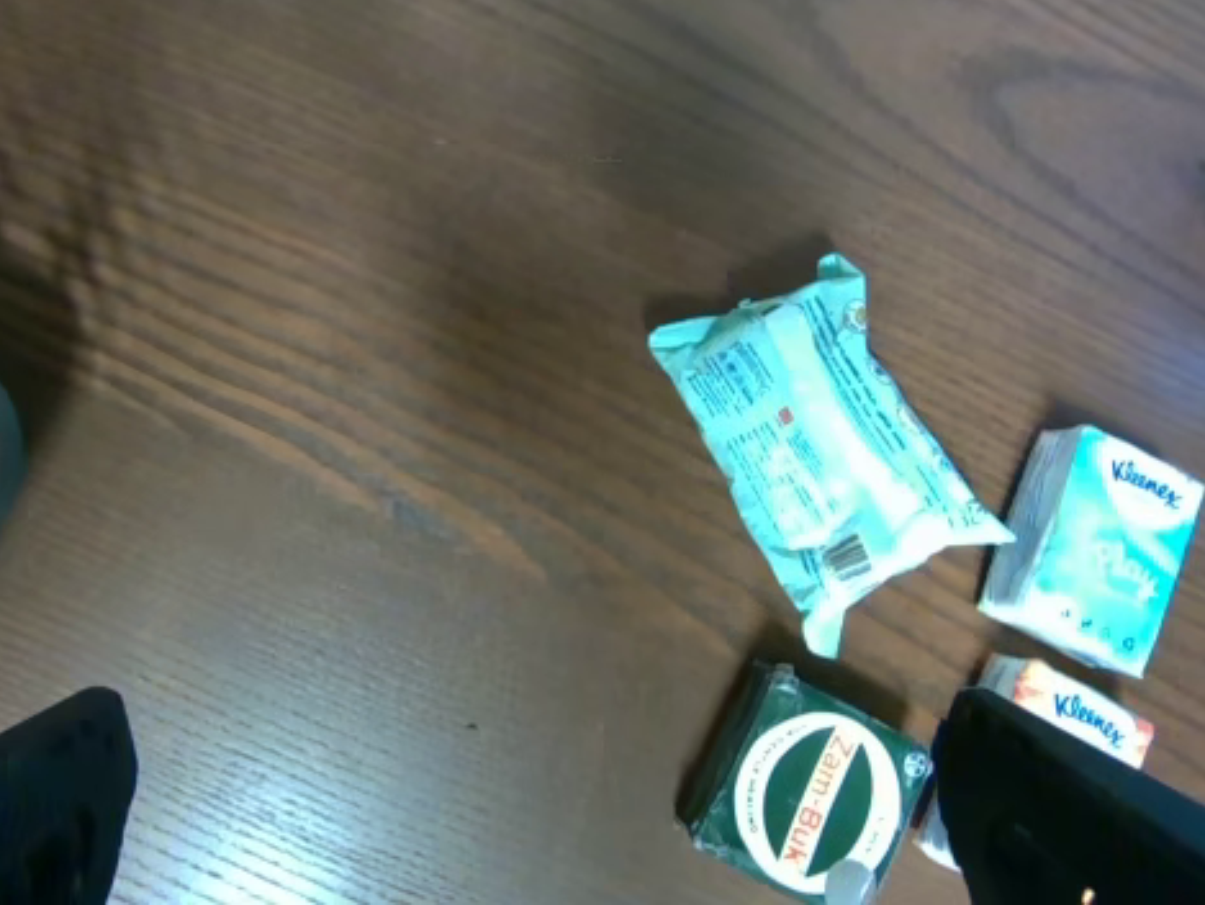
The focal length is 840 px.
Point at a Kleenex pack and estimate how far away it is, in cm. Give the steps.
Position in the image: (1106, 505)
Edge pixels: (1059, 645), (1129, 443)
Apparent size = √((1129 - 1059)² + (645 - 443)²) = 214 px
Real size ≈ 7.5 cm
Depth = focal length · real size / apparent size = 840 · 7.5 / 214 = 29.4 cm
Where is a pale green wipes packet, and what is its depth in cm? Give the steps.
Position in the image: (856, 502)
Edge pixels: (745, 303), (898, 571)
Apparent size = √((898 - 745)² + (571 - 303)²) = 309 px
Real size ≈ 10.1 cm
Depth = focal length · real size / apparent size = 840 · 10.1 / 309 = 27.5 cm
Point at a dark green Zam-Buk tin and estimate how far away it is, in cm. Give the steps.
Position in the image: (797, 803)
Edge pixels: (715, 742), (899, 839)
Apparent size = √((899 - 715)² + (839 - 742)²) = 208 px
Real size ≈ 6.5 cm
Depth = focal length · real size / apparent size = 840 · 6.5 / 208 = 26.2 cm
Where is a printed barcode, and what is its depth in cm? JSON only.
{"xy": [844, 556], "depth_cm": 27.3}
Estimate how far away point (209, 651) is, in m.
0.280
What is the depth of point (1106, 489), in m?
0.287
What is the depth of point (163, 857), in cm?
26.9
